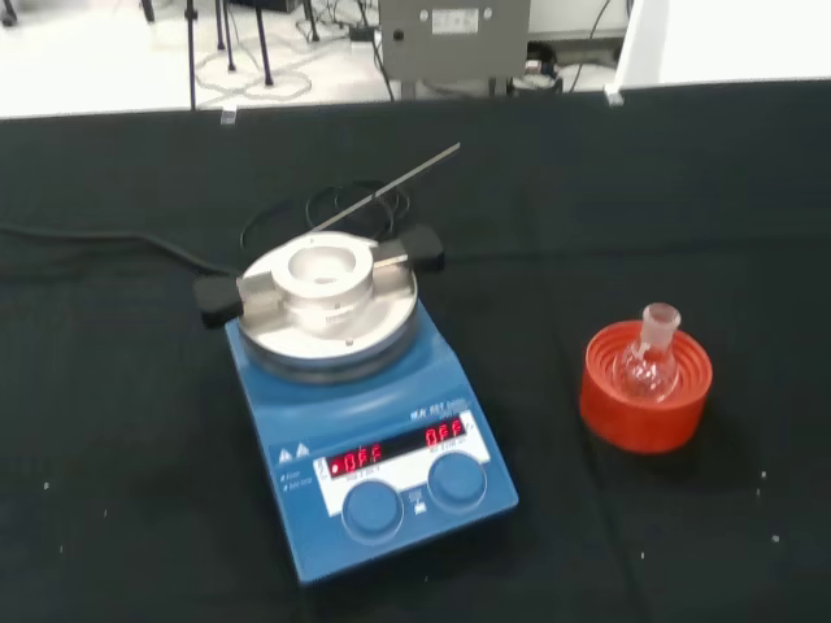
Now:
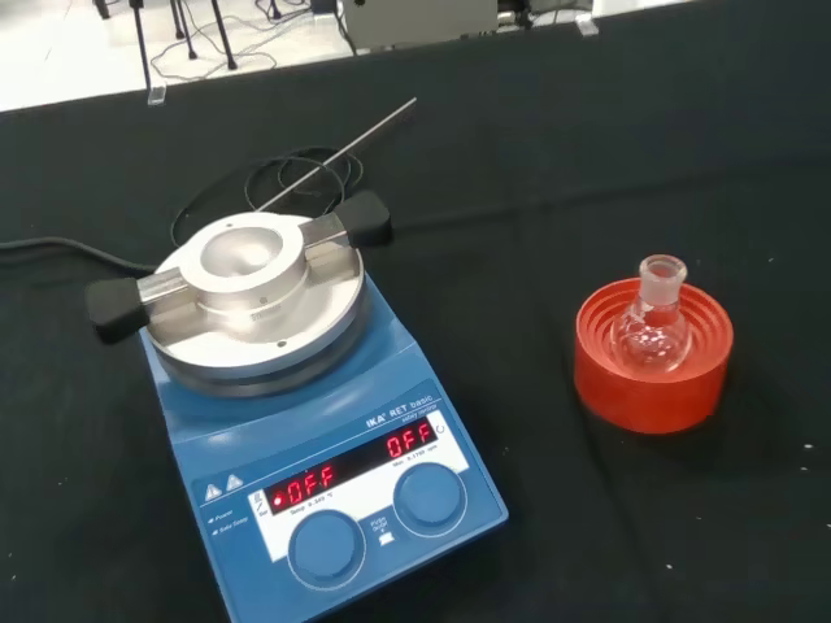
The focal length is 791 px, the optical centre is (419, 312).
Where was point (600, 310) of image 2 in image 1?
[606, 345]
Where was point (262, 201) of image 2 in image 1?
[321, 221]
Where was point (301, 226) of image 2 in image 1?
[371, 249]
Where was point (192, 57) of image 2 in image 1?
[231, 70]
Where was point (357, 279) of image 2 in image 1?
[412, 297]
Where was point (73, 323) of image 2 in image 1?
[155, 309]
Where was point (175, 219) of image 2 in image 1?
[245, 229]
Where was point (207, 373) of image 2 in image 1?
[285, 360]
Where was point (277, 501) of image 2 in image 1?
[335, 469]
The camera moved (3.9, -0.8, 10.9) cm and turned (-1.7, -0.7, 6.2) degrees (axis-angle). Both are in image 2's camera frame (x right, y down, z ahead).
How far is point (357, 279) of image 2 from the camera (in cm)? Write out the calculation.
In image 1: (412, 297)
Lens distortion: small
Without the rotation = (412, 297) rotated by (1.7, 0.7, -6.2) degrees = (419, 274)
Parallax in x = 419 - 357 = 62 px
Pixels from centre = 419 - 419 = 0 px
Depth = (focal length * move right - pixels from centre * move ahead) / parallax = (791 * 3.9 - 0 * 10.9) / 62 = (3084.9 - 0) / 62 = 3084.9 / 62 = 49.8 cm
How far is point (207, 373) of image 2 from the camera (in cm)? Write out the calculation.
In image 1: (285, 360)
Lens distortion: small
Without the rotation = (285, 360) rotated by (1.7, 0.7, -6.2) degrees = (300, 350)
Parallax in x = 300 - 207 = 93 px
Pixels from centre = 300 - 419 = -119 px
Depth = (focal length * move right - pixels from centre * move ahead) / parallax = (791 * 3.9 - (-119) * 10.9) / 93 = (3084.9 - (-1297.1)) / 93 = 4382 / 93 = 47.1 cm
